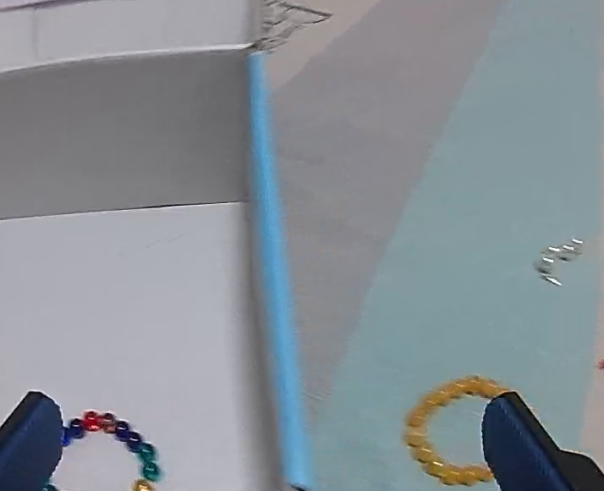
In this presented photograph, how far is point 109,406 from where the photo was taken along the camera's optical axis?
0.831 feet

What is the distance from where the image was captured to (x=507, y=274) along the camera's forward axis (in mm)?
318

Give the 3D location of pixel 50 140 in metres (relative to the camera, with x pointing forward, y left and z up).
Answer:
(0.291, 0.155, 0.066)

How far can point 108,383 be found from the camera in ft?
0.86

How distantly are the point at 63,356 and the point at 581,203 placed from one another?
383 millimetres

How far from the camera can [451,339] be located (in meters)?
0.29

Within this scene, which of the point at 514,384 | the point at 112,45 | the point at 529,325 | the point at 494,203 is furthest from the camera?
the point at 112,45

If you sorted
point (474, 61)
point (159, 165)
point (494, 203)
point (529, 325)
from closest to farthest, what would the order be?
point (529, 325) < point (159, 165) < point (494, 203) < point (474, 61)

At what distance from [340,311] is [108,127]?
0.18 metres

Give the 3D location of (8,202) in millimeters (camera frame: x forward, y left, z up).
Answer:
(323, 205, 31)

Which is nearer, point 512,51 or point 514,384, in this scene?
point 514,384

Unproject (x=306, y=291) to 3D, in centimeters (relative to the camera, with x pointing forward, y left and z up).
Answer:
(30.8, -0.3, -2.7)

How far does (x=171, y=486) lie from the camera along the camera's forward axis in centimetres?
22.9

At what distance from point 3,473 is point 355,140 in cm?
36.3

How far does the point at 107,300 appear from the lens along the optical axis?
296 mm

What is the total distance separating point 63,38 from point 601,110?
1.816 feet

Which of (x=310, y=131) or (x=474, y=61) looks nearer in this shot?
(x=310, y=131)

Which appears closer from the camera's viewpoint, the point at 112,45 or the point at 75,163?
the point at 75,163

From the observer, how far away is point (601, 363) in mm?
274

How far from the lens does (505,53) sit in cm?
53.1

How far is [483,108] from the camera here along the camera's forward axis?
0.45 metres

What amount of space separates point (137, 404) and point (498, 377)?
19.8 cm

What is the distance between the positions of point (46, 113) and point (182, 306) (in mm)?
142
